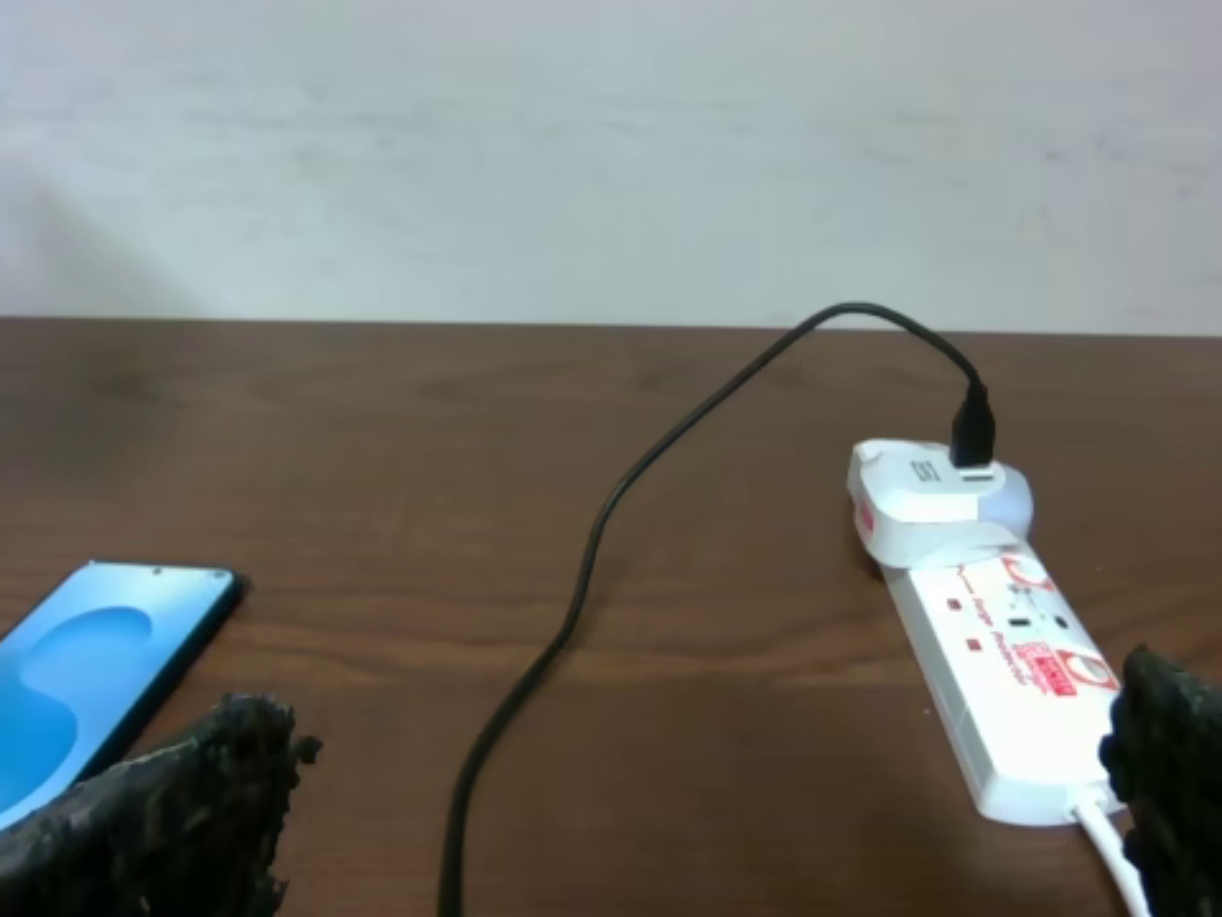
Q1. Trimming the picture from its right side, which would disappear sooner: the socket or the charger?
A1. the socket

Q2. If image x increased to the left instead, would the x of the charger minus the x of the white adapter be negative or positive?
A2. positive

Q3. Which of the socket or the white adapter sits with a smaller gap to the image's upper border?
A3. the white adapter

